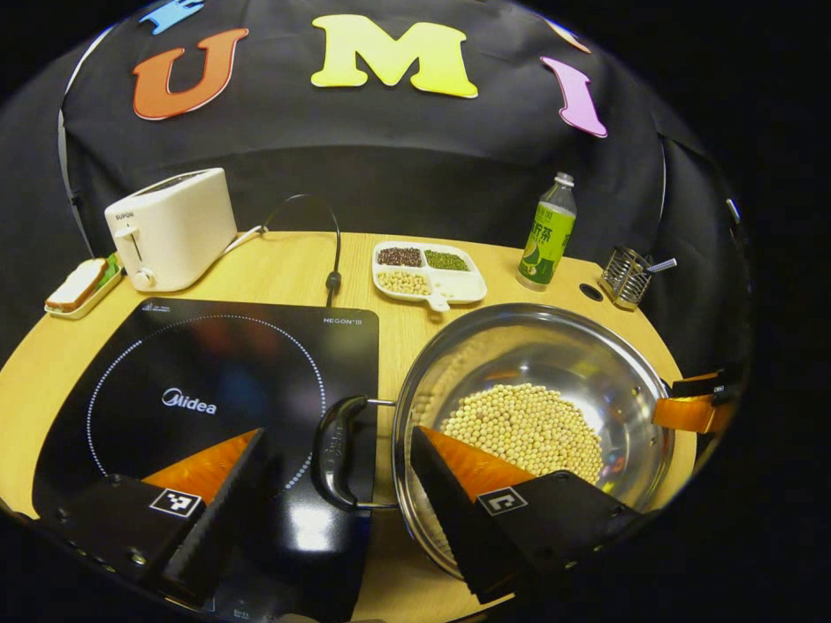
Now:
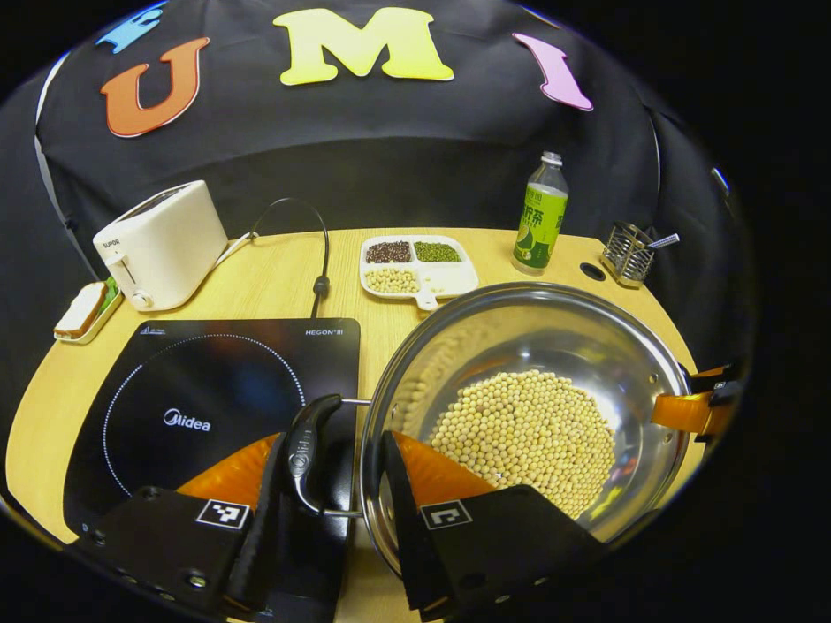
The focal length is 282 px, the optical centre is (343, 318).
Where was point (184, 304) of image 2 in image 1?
[188, 288]
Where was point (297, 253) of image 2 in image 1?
[307, 250]
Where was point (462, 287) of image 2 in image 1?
[472, 294]
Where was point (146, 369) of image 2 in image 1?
[145, 346]
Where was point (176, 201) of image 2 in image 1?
[194, 183]
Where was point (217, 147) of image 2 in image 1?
[237, 139]
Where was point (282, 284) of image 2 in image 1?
[292, 277]
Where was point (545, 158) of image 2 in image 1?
[558, 179]
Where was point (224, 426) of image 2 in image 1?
[232, 410]
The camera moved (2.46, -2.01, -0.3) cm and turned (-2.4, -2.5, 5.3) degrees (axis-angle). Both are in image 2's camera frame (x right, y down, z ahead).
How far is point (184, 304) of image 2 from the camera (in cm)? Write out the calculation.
Same point in image 1: (188, 288)
Lens distortion: too large to triangulate
Depth ~ 37.6 cm
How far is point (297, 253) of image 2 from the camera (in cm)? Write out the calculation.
Same point in image 1: (307, 250)
Lens distortion: too large to triangulate
Depth ~ 45.1 cm
